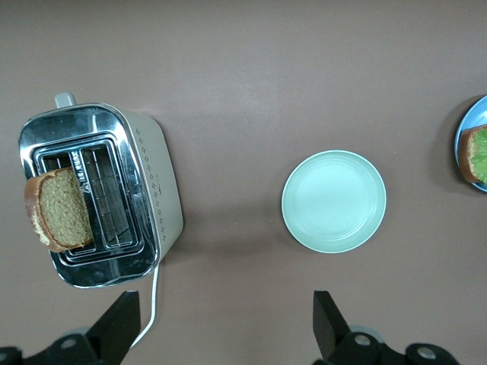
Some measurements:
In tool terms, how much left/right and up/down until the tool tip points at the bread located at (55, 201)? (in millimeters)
left 232 / up 24
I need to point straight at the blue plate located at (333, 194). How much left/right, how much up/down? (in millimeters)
right 179 / up 10
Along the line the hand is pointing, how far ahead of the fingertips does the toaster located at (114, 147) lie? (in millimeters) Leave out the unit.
227
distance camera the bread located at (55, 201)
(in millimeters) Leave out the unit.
371
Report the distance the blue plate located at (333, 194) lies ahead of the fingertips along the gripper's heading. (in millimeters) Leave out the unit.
408
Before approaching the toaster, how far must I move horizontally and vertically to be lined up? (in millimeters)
left 161 / up 92
